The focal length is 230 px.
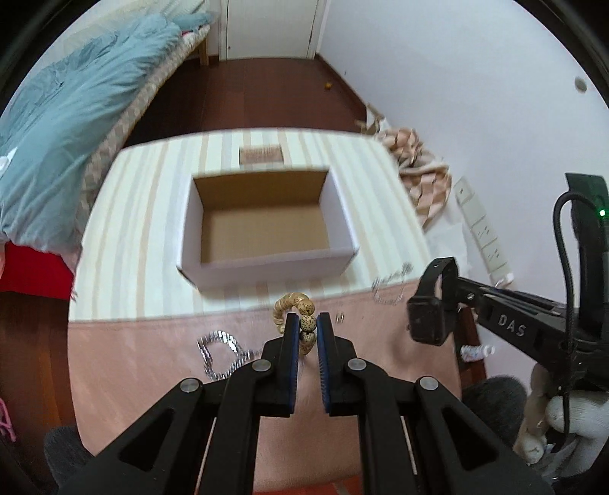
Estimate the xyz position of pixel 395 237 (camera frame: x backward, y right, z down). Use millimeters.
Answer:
(-338, 136, -32)

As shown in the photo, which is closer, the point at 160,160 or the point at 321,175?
the point at 321,175

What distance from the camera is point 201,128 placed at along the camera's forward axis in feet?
3.332

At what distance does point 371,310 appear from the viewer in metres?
0.283

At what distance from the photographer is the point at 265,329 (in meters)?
0.254

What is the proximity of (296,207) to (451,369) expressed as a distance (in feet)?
1.081

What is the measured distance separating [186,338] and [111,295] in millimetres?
132

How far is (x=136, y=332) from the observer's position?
0.727 ft

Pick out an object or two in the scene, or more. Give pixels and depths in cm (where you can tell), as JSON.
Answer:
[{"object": "table", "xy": [152, 229], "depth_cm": 28.1}, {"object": "silver chain", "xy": [217, 354]}, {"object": "tan beaded bracelet", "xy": [293, 305]}, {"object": "open white cardboard box", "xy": [267, 267], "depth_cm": 22.8}, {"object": "blue duvet", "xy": [65, 126]}]

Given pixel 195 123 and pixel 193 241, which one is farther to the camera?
pixel 195 123

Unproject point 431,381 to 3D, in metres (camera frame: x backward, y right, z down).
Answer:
(-0.061, 0.041, 0.040)

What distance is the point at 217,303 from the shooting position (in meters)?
0.257

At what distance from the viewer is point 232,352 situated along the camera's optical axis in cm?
23.7

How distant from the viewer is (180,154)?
346mm

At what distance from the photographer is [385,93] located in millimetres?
989

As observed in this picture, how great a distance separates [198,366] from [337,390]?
21.8cm

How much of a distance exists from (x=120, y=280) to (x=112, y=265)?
29 millimetres

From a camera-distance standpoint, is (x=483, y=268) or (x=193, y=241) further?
(x=483, y=268)
